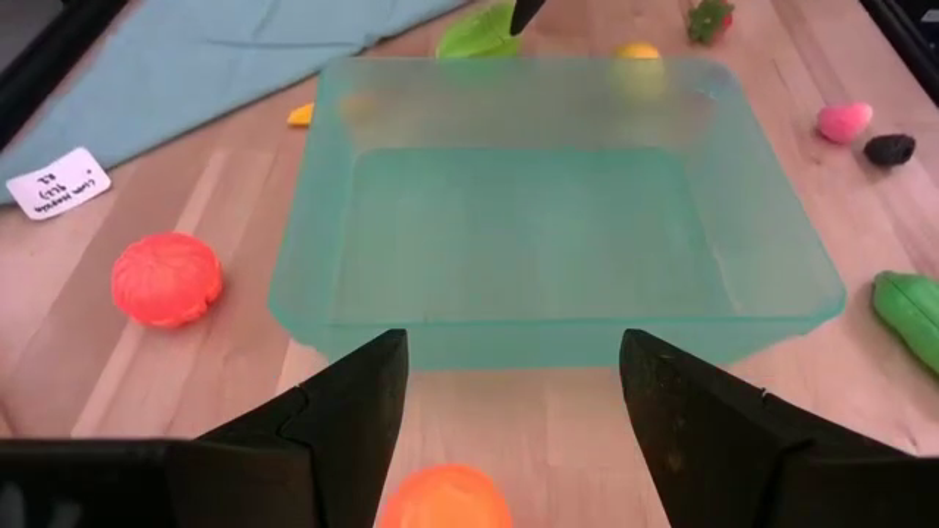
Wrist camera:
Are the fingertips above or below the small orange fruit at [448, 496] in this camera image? above
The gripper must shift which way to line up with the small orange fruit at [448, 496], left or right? left
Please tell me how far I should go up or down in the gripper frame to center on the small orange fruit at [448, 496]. down 9.0 centimeters
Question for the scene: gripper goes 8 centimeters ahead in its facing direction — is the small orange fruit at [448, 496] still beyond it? no
